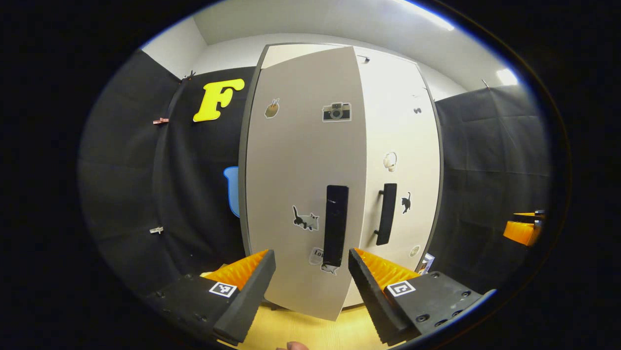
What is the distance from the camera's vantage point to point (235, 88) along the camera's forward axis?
74.5cm

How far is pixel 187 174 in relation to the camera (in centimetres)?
68.5

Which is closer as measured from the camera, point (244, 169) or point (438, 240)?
point (244, 169)

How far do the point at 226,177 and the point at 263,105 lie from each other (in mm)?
574

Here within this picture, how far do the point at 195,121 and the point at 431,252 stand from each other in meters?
1.762

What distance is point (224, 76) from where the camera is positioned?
2.393ft

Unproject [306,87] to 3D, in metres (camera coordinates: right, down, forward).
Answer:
(-0.008, -0.195, 0.268)

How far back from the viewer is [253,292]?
0.072m

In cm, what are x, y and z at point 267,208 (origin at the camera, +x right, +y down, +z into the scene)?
(-9.0, 7.9, 31.2)

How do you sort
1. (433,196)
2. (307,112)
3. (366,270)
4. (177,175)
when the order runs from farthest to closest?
(177,175)
(433,196)
(307,112)
(366,270)

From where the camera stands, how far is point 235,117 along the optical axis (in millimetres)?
753

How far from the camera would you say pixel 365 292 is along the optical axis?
0.074 meters

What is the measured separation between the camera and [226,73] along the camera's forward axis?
73.0 cm

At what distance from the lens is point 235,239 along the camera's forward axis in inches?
29.43

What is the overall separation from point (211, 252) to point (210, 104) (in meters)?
0.999

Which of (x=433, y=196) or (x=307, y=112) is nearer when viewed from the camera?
(x=307, y=112)

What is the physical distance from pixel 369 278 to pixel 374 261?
3.0 cm

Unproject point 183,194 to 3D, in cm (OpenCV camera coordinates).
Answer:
(-71.1, 11.9, 67.2)

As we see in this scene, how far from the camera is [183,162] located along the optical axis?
679 mm

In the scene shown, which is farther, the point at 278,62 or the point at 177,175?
the point at 177,175

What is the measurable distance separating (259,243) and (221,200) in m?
0.543

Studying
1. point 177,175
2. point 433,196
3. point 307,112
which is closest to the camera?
point 307,112

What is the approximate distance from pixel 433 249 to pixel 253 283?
3.833 ft
